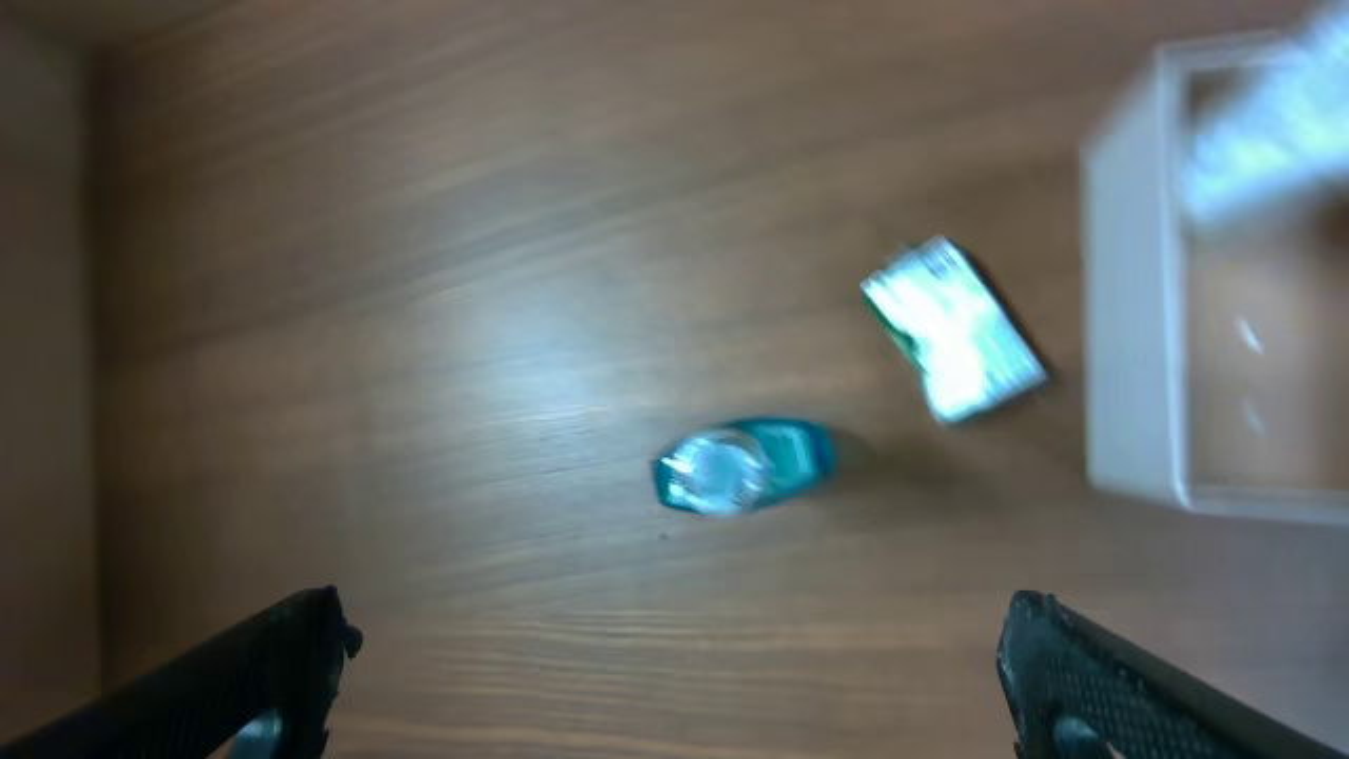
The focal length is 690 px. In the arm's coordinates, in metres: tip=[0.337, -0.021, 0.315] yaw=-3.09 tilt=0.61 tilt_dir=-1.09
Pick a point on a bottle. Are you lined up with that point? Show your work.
Bottle: at (743, 464)
Going straight down, the gripper lands at: (823, 489)
Gap right in the picture ≈ -0.017 m
Gap up in the picture ≈ 0.018 m
Picture right, in the arm's axes = (cos(yaw), sin(yaw)) = (cos(-3.09), sin(-3.09)) = (-0.999, -0.052)
Picture up, in the arm's axes = (-sin(yaw), cos(yaw)) = (0.052, -0.999)
Move = gap right × picture right + gap up × picture up = -0.017 × (-0.999, -0.052) + 0.018 × (0.052, -0.999) = (0.018, -0.017) m
Target = tip + move = (0.337, -0.021) + (0.018, -0.017) = (0.355, -0.038) m
Distance to move = √(0.018² + (-0.017)²) = 0.025 m
Lined up (within 0.02 m)? 0.025 ≥ 0.02, so no
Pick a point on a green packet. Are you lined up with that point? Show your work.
Green packet: at (943, 317)
Going straight down, the gripper lands at: (823, 489)
Gap right in the picture ≈ 0.066 m
Gap up in the picture ≈ 0.095 m
Picture right, in the arm's axes = (cos(yaw), sin(yaw)) = (cos(-3.09), sin(-3.09)) = (-0.999, -0.052)
Picture up, in the arm's axes = (-sin(yaw), cos(yaw)) = (0.052, -0.999)
Move = gap right × picture right + gap up × picture up = 0.066 × (-0.999, -0.052) + 0.095 × (0.052, -0.999) = (-0.061, -0.098) m
Target = tip + move = (0.337, -0.021) + (-0.061, -0.098) = (0.276, -0.119) m
Distance to move = √((-0.061)² + (-0.098)²) = 0.115 m
Lined up (within 0.02 m)? 0.115 ≥ 0.02, so no
